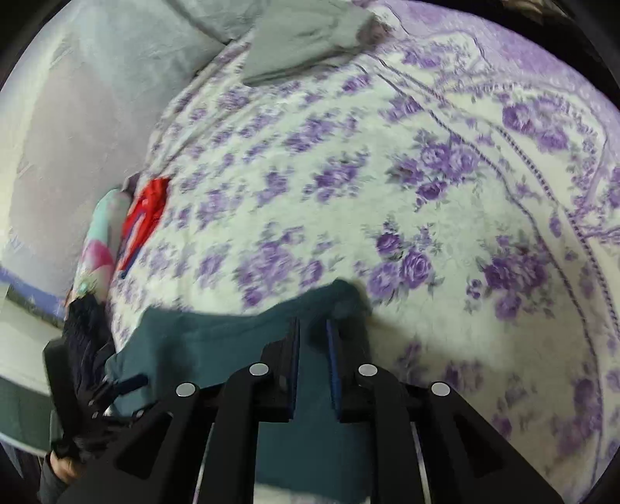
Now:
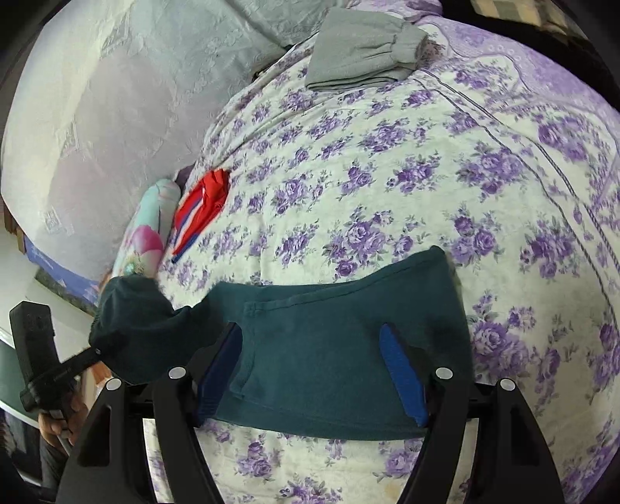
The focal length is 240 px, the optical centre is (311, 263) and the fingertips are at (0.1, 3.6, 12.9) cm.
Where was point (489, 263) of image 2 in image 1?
[420, 300]
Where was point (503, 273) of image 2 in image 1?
[440, 314]
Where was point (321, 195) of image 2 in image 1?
[237, 208]
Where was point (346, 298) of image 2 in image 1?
[242, 336]
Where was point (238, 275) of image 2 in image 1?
[165, 298]
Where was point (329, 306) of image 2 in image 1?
[228, 344]
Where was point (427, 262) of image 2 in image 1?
[327, 300]
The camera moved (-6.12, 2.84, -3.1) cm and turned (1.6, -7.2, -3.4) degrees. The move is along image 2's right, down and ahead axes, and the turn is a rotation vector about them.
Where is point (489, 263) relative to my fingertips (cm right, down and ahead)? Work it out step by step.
Same point in image 1: (420, 300)
Lens distortion: too large to triangulate
Depth ~ 14.8 cm
Right of the camera ~ 13.8 cm
Down from the camera ~ 0.0 cm
From the fingertips = (right, down, depth) - fingertips = (13.8, 0.0, 14.8) - (0.1, 3.6, 12.9) = (13.7, -3.6, 1.9) cm
If I closed now, would that point be between the fingertips? no
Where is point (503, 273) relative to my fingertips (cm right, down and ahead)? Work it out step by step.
Same point in image 1: (440, 314)
Lens distortion: large, but it has little effect on this depth
Without the rotation = (440, 314) rotated by (-1.6, 7.2, 3.4) degrees = (479, 335)
Disparity in y = 335 - 273 = 62 px
Pixels from centre = 335 - 263 = 72 px
Depth = (focal length * move down - pixels from centre * move ahead) / disparity = (240 * 2.84 - 72 * (-3.1)) / 62 = (681.6 - (-223.2)) / 62 = 904.8 / 62 = 14.6 cm
Right of the camera ~ 15.3 cm
Down from the camera ~ 0.8 cm
From the fingertips = (right, down, depth) - fingertips = (15.3, 0.8, 14.6) - (0.1, 3.6, 12.9) = (15.2, -2.8, 1.7) cm
If I closed now, would that point be between the fingertips? no
